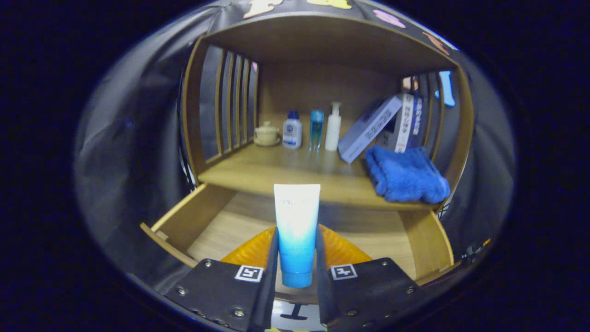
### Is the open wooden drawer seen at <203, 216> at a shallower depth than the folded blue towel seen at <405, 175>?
No.

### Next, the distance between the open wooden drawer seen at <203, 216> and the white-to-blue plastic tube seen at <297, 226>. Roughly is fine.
~23 cm.

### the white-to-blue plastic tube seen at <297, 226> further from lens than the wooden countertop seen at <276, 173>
No.

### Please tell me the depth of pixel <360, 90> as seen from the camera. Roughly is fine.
~42 cm.

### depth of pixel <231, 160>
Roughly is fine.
~36 cm.

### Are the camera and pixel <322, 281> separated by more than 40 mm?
Yes.

